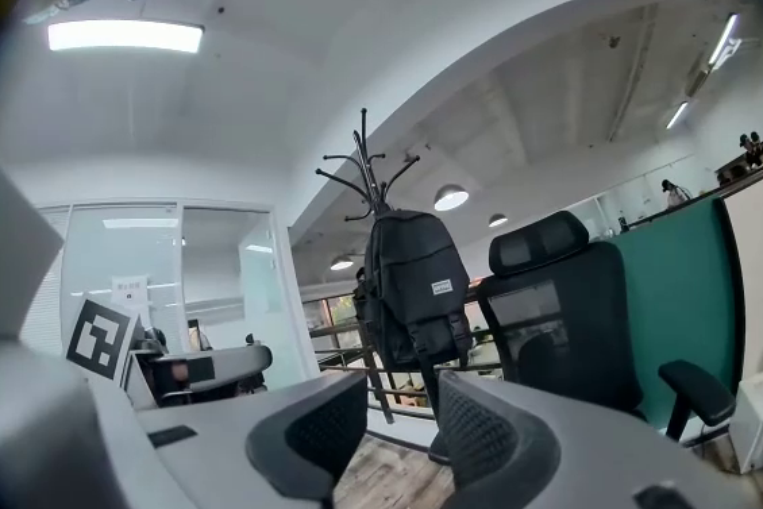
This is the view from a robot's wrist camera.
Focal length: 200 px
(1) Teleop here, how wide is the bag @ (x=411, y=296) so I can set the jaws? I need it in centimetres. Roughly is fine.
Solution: Just about 28 centimetres.
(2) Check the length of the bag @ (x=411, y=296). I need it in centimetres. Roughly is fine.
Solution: Roughly 41 centimetres.
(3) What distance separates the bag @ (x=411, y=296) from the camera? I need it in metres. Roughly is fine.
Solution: It's roughly 0.49 metres from the lens.
